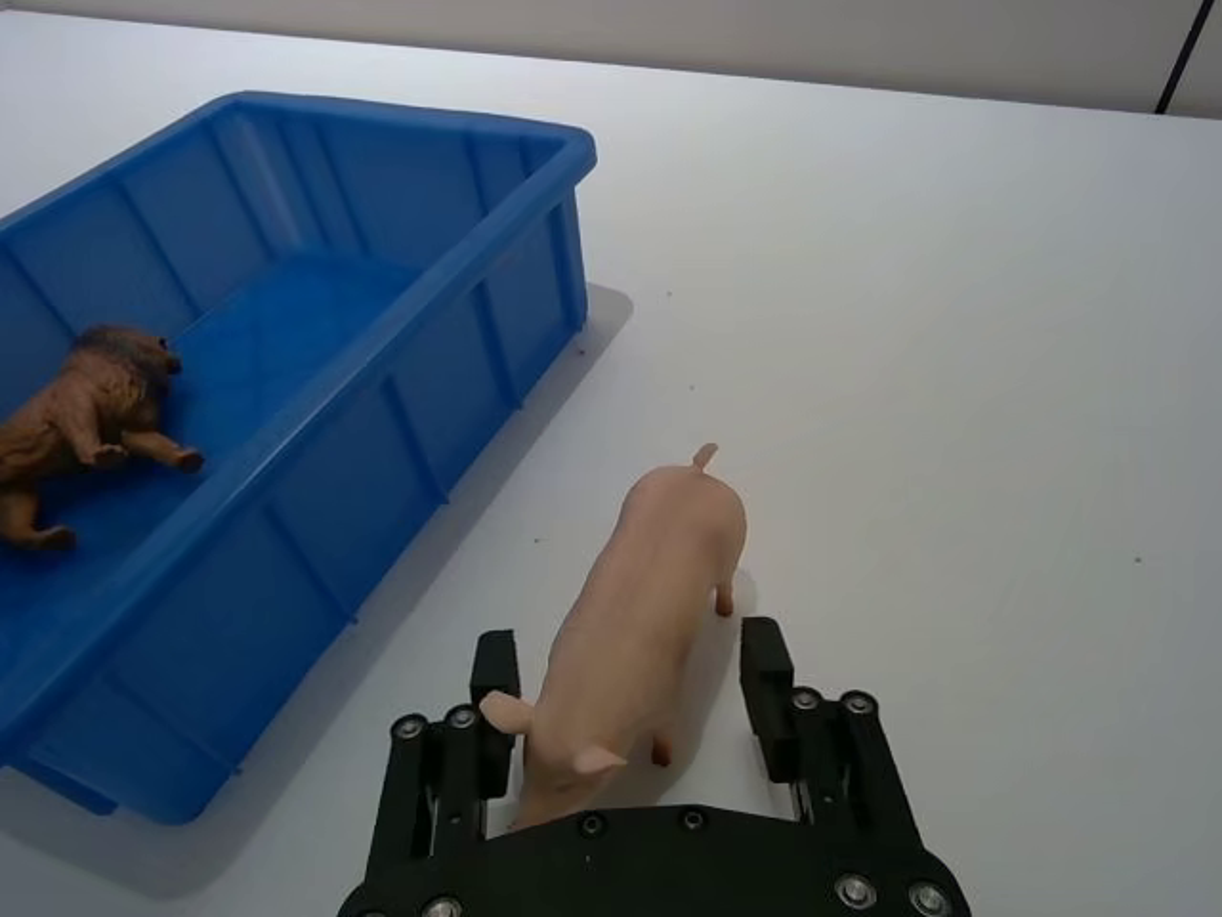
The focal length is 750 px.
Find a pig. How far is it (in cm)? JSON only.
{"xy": [617, 660], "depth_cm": 15.2}
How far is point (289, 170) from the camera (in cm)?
32.4
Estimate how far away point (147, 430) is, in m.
0.26
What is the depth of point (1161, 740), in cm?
17.5
